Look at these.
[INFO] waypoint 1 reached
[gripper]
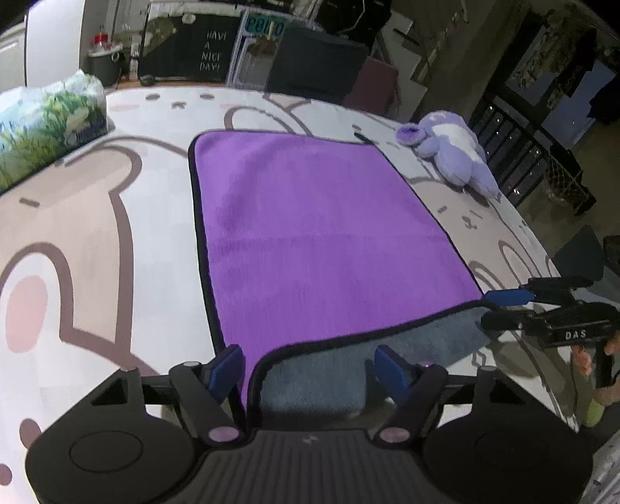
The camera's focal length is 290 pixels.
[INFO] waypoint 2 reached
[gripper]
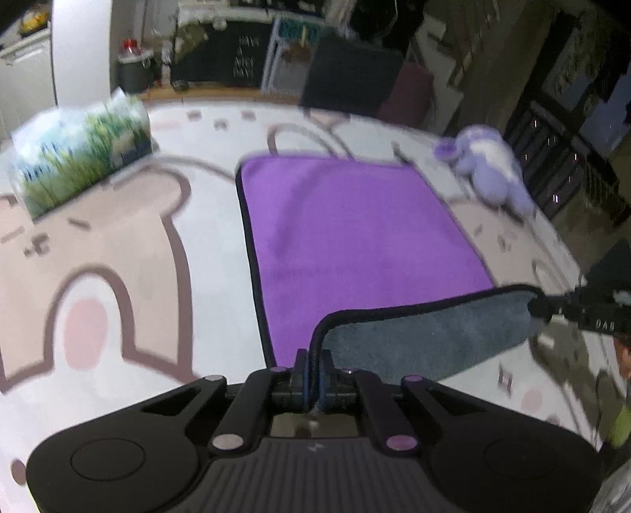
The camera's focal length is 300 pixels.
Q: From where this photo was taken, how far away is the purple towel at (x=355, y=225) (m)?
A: 0.311
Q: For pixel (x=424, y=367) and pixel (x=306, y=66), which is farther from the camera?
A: pixel (x=306, y=66)
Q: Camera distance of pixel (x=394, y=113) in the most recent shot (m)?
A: 1.723
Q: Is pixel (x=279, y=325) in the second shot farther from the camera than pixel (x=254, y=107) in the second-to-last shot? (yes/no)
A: No.
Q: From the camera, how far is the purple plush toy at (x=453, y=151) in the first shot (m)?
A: 0.434
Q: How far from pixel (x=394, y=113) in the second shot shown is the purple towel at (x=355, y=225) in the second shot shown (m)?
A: 1.878
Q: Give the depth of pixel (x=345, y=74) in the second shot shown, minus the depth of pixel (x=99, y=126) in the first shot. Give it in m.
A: 0.686
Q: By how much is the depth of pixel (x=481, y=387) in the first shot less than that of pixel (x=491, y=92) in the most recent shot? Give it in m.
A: 2.020
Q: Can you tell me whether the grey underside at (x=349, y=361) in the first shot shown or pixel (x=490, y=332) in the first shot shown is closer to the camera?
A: grey underside at (x=349, y=361) in the first shot shown
